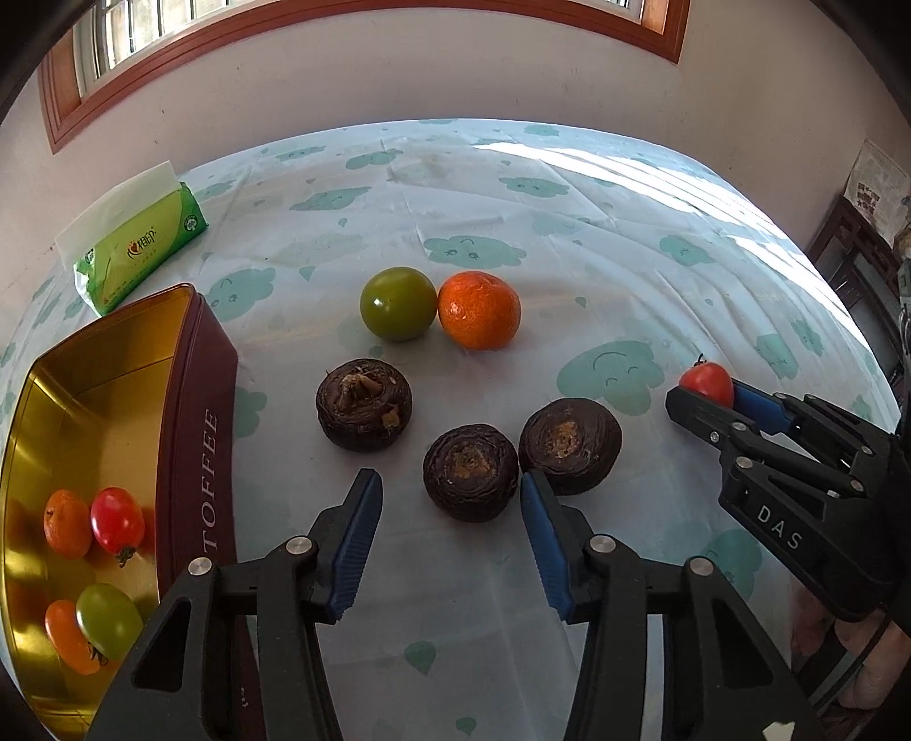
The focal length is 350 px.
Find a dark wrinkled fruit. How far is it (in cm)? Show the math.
Position in the image: (472, 461)
Edges: (442, 509), (501, 433)
Size in the image = √((501 - 442)² + (509 - 433)²) = 96 px
Physical size ≈ 3.4 cm
Depth = focal length × physical size / size in the image = 350 × 3.4 / 96 = 12.4 cm
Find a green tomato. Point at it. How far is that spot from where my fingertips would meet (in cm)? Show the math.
Where the fingertips would meet: at (452, 478), depth ≈ 13.1 cm
Green tomato: at (399, 297), depth ≈ 15.3 cm
Ahead = object depth - fingertip depth = 15.3 - 13.1 = 2.2 cm
Right of the fingertips ≈ -2.4 cm
Down from the fingertips ≈ -7.5 cm
Distance = √(ahead² + right² + down²) = √(2.2² + (-2.4)² + (-7.5)²) = 8.2 cm
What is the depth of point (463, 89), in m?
0.526
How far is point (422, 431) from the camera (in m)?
0.149
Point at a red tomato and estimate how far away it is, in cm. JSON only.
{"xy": [706, 379], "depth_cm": 13.9}
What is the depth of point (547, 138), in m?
0.391
